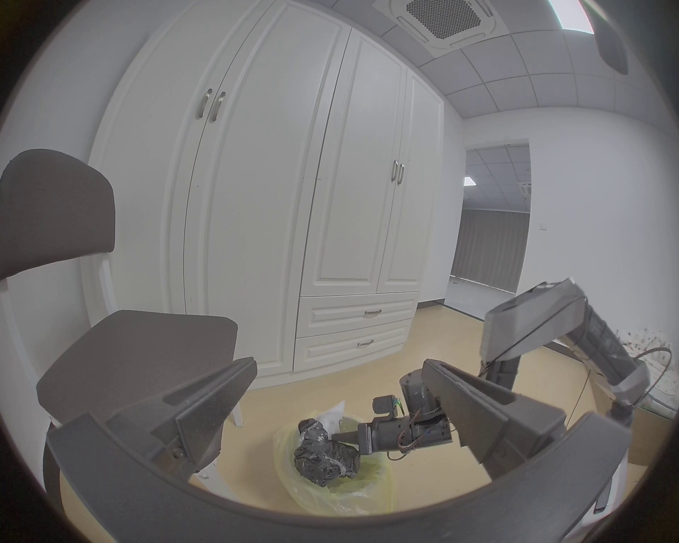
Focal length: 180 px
Say which is more distant from the camera: the point at <406, 190> or the point at <193, 140>.
Answer: The point at <406, 190>.
